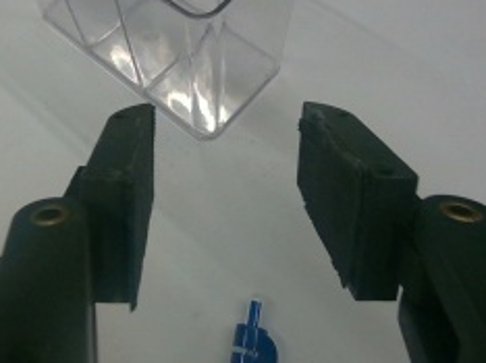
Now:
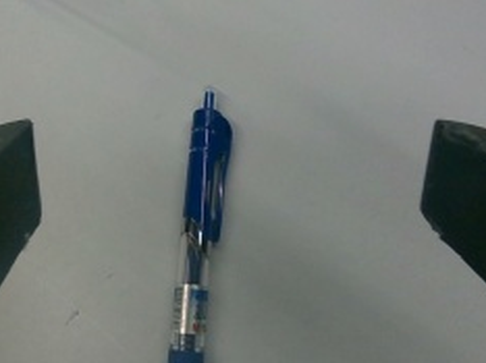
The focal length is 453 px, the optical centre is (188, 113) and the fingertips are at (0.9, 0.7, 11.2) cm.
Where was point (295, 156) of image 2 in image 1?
out of view
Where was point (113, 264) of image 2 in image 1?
out of view
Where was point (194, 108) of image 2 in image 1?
[237, 317]
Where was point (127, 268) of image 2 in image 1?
out of view
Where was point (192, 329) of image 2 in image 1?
out of view
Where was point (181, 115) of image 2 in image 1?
[223, 318]
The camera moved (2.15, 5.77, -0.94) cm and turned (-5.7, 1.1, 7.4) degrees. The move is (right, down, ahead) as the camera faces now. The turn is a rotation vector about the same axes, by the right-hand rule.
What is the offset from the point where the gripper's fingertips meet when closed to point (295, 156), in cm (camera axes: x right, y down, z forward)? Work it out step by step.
In image 1: out of view, so can't triangulate
Estimated depth ≈ 17.6 cm
Right of the camera = (x − centre x) × depth ÷ focal length = (295 − 188) × 17.6 ÷ 453 = 4.2 cm
Down from the camera = (y − centre y) × depth ÷ focal length = (156 − 113) × 17.6 ÷ 453 = 1.7 cm
From the fingertips = (right, down, depth) − fingertips = (4.2, 1.7, 17.6) − (0.9, 0.7, 11.2) = (3.3, 1.0, 6.4) cm
If I closed now, would that point be between the fingertips? no
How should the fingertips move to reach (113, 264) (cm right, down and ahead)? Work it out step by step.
In image 1: out of view, so can't triangulate
Estimated depth ≈ 16.6 cm
Right of the camera = (x − centre x) × depth ÷ focal length = (113 − 188) × 16.6 ÷ 453 = -2.7 cm
Down from the camera = (y − centre y) × depth ÷ focal length = (264 − 113) × 16.6 ÷ 453 = 5.5 cm
From the fingertips = (right, down, depth) − fingertips = (-2.7, 5.5, 16.6) − (0.9, 0.7, 11.2) = (-3.6, 4.8, 5.4) cm
If I closed now, would that point be between the fingertips? no
